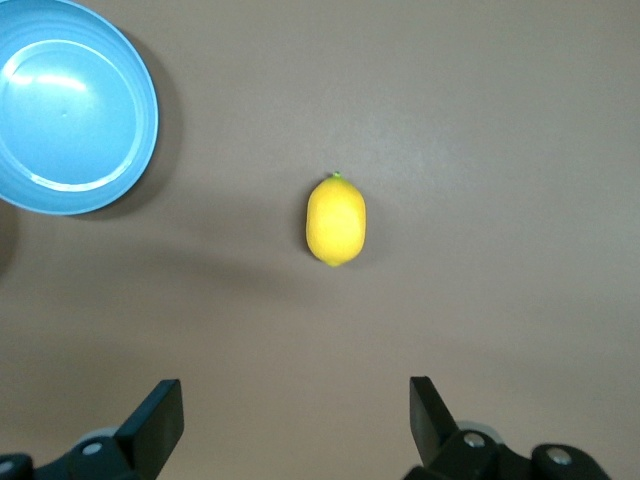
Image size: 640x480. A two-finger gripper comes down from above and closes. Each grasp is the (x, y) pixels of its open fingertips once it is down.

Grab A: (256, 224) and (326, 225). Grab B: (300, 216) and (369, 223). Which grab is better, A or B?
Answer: B

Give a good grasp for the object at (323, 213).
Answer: [[296, 215], [374, 222]]

